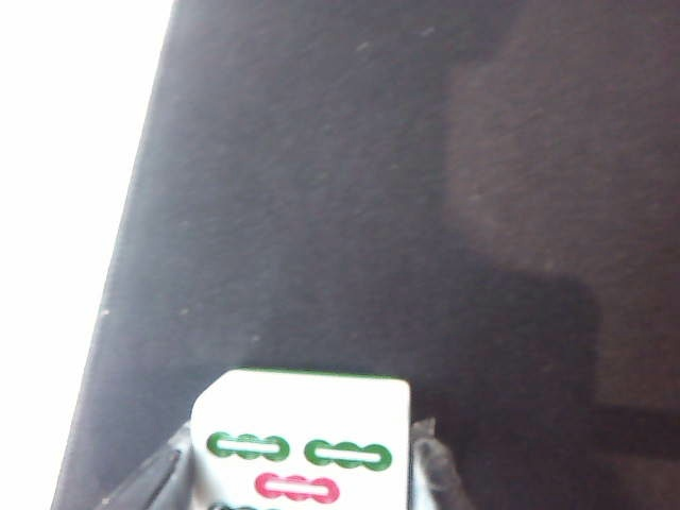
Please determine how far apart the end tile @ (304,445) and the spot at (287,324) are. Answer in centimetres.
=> Looks like 3.2 cm.
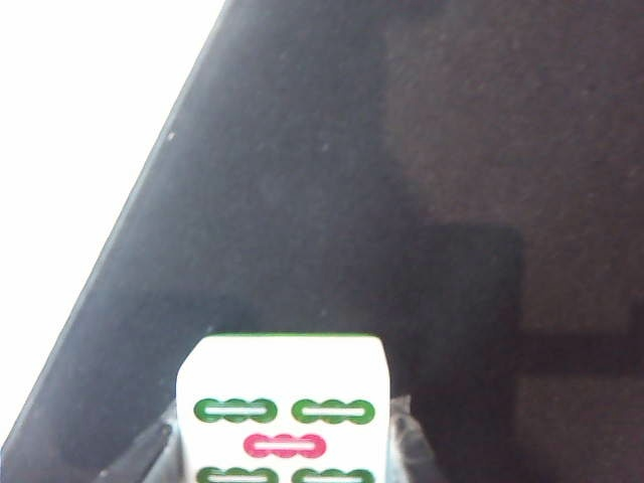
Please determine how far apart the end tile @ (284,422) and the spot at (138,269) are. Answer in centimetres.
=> Looks like 5.1 cm.
